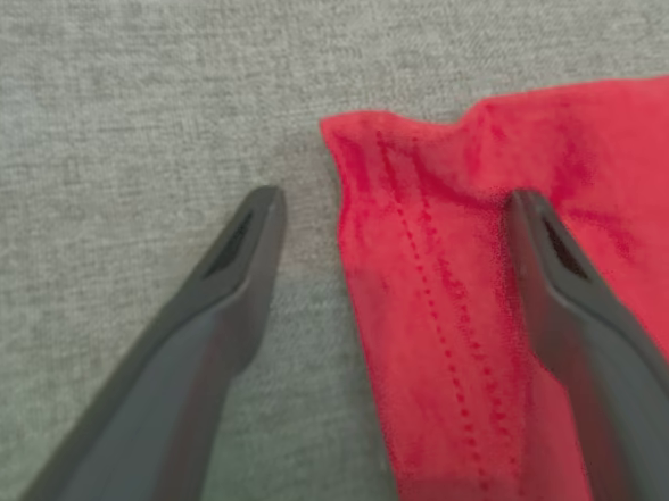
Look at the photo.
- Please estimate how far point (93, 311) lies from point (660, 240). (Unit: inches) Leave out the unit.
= 4.0
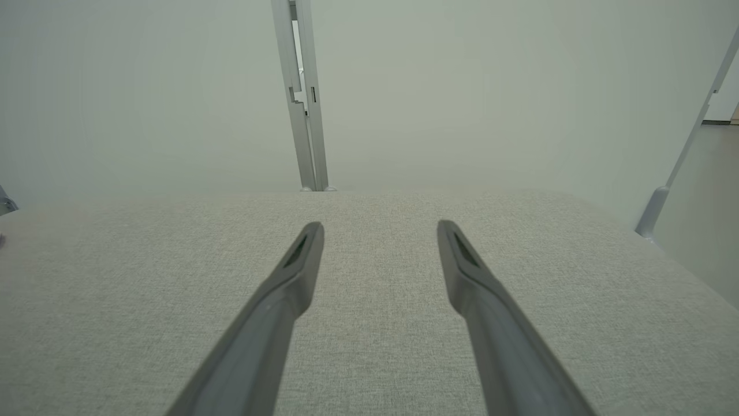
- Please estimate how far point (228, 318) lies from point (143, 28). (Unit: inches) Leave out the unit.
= 28.7
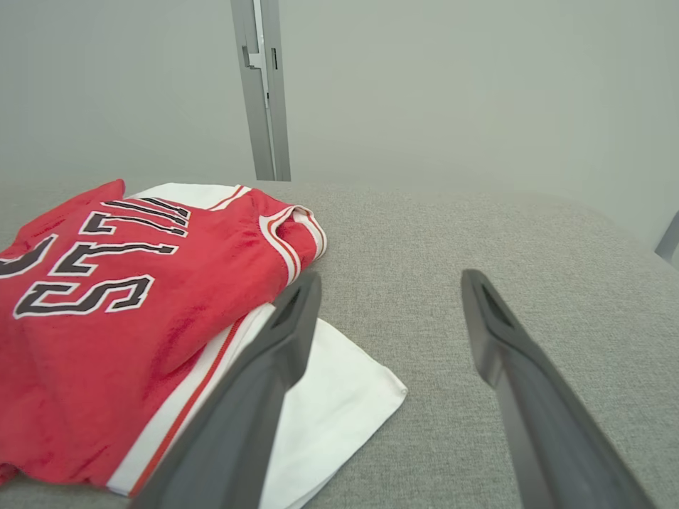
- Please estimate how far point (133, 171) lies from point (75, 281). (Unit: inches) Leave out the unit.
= 26.5
